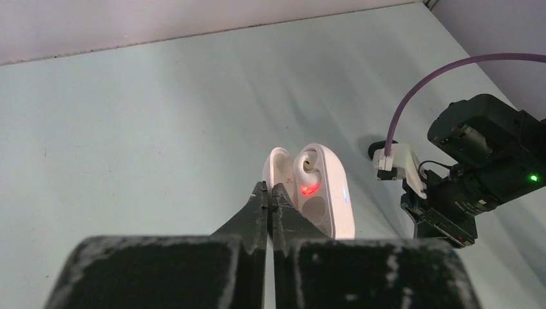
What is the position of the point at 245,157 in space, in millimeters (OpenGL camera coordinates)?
(-48, -4, -453)

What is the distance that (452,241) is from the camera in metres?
0.369

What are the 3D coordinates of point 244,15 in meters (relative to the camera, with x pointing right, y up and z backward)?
(-0.063, 0.284, -0.564)

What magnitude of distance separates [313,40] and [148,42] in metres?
0.340

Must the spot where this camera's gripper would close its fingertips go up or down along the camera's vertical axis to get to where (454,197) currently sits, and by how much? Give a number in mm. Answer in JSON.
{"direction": "down", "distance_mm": 33}

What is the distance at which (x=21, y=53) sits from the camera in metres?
0.437

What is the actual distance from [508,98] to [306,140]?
23.73 inches

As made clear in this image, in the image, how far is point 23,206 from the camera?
1.155 ft

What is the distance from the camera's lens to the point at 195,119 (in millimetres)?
462

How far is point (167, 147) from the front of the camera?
1.412 ft

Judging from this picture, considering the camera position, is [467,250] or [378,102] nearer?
[467,250]

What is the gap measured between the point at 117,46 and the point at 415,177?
53.8cm

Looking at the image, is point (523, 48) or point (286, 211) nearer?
point (286, 211)

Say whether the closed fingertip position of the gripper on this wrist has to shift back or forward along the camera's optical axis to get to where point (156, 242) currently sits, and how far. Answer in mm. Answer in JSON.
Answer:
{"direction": "back", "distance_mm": 114}

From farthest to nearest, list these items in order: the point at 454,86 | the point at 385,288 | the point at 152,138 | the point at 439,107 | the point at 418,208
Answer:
the point at 454,86 > the point at 439,107 > the point at 152,138 > the point at 418,208 > the point at 385,288

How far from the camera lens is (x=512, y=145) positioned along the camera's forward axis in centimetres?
27.6

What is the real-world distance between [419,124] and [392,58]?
7.12 inches

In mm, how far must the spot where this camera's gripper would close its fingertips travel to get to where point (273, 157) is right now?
22

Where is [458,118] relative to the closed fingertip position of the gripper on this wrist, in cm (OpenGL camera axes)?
(19.8, 5.8, -14.4)

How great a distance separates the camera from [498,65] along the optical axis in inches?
28.17

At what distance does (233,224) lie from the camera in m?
0.090

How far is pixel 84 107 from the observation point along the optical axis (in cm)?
42.8

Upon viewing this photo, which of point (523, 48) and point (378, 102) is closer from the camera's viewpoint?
point (378, 102)

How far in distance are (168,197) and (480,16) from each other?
2.876 feet

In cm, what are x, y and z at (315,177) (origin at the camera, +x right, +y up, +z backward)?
(2.2, -1.2, -15.3)

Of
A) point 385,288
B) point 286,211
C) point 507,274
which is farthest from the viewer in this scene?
point 507,274

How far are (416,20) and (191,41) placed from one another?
23.60 inches
